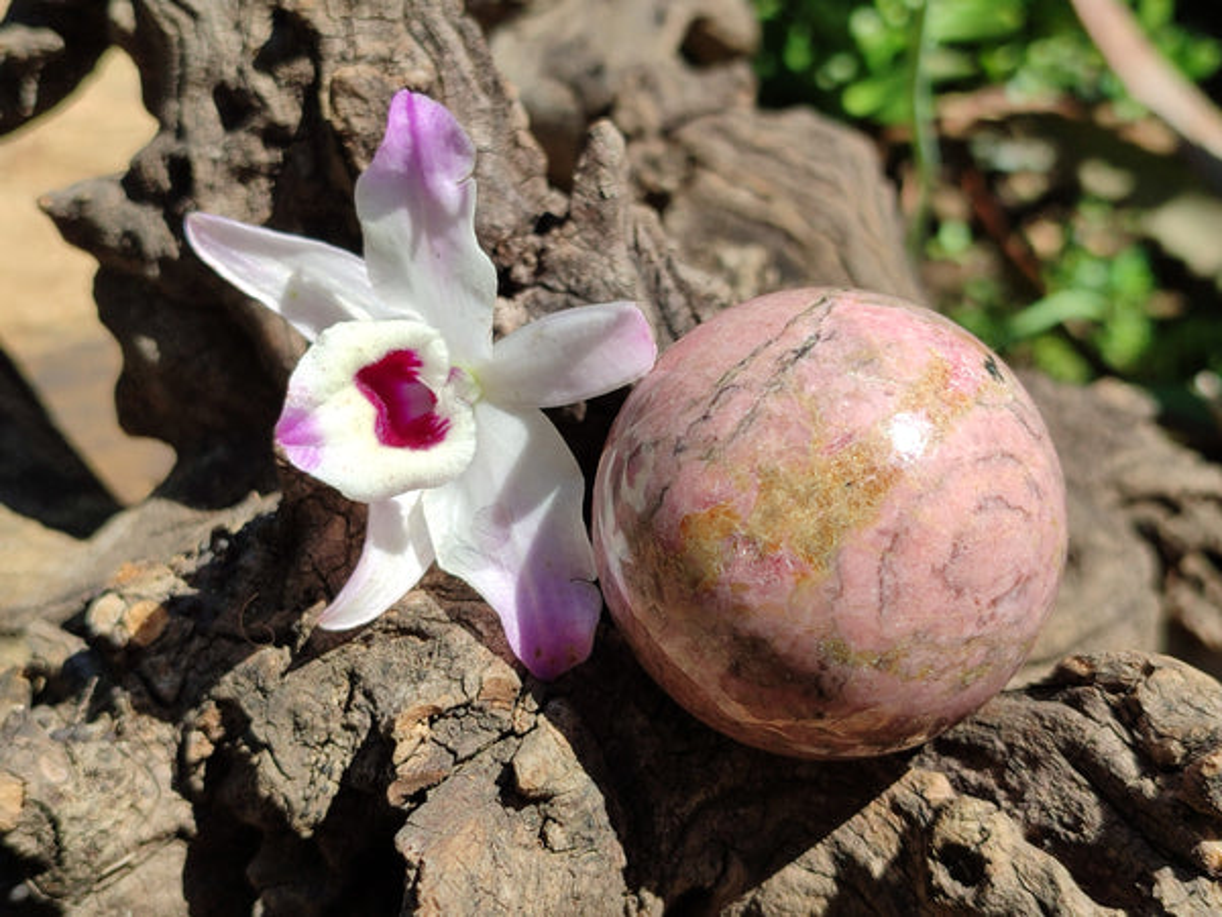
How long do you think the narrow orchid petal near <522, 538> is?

I make the narrow orchid petal near <522, 538> about 3.4 cm.

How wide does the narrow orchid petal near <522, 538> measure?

It's about 1.8 cm across.

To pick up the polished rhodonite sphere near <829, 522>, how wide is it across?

The polished rhodonite sphere near <829, 522>: about 5.2 cm.

